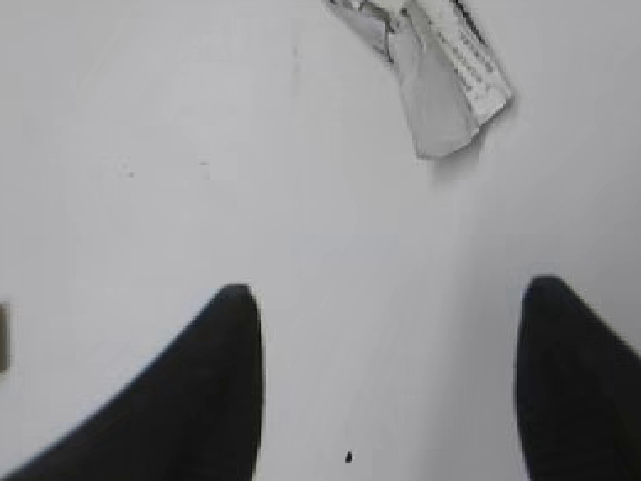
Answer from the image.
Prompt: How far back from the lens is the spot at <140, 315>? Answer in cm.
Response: 26cm

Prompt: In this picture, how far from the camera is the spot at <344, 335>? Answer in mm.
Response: 258mm

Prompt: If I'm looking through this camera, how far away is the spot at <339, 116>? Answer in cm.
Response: 26cm

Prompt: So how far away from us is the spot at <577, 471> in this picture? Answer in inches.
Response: 4in

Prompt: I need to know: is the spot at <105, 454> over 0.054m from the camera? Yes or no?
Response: Yes

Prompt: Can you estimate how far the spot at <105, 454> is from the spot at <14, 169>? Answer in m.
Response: 0.21m

